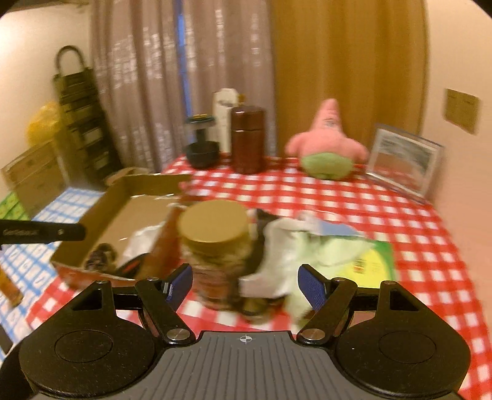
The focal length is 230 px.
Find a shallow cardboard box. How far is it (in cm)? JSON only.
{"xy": [123, 210], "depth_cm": 54.4}
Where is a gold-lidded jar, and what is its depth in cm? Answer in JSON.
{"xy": [212, 228], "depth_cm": 27.4}
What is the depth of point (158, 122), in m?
1.76
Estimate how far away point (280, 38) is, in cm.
55.4
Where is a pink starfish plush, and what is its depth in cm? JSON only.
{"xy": [327, 154], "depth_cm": 58.2}
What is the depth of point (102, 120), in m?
1.86
